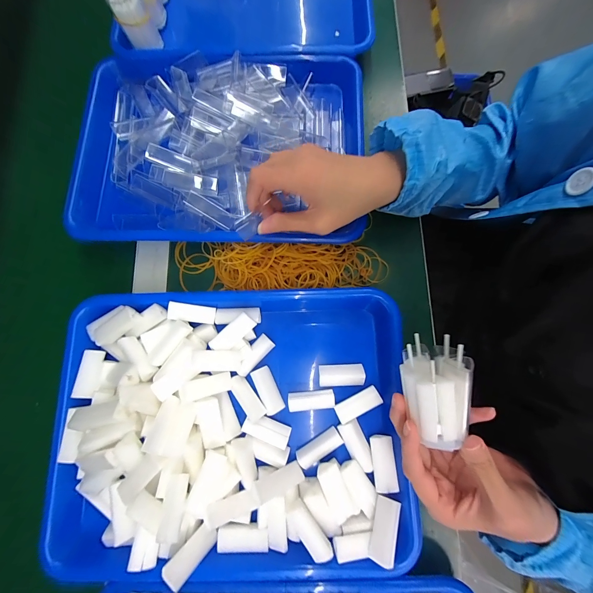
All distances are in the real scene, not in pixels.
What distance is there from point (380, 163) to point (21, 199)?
0.901m

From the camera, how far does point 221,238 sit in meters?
0.288

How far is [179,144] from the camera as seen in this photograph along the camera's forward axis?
0.304 meters

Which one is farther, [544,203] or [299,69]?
[299,69]

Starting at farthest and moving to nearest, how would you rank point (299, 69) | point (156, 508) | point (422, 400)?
point (299, 69)
point (156, 508)
point (422, 400)

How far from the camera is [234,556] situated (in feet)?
0.768

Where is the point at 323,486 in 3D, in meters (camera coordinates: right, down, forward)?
(0.023, 0.166, 0.234)

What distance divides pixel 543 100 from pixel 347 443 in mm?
368

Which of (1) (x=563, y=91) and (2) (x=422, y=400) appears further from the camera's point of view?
(1) (x=563, y=91)

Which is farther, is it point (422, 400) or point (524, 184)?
point (524, 184)

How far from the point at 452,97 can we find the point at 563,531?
2.610 feet

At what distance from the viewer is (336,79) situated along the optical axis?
0.343m

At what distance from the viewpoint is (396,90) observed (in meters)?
0.694

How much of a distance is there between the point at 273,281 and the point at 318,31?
408mm

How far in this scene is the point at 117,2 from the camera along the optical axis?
29.7 centimetres

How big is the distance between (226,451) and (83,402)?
0.489 feet

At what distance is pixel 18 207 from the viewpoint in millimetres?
686

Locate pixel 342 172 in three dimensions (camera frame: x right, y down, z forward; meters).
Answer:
(0.041, -0.111, 0.239)

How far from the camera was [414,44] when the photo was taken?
128.9 centimetres

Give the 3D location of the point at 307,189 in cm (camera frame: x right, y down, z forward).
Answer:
(1.0, -9.3, 23.3)

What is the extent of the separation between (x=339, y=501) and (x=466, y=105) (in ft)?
2.393

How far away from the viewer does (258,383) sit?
0.900ft

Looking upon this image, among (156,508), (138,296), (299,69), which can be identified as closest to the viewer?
(156,508)
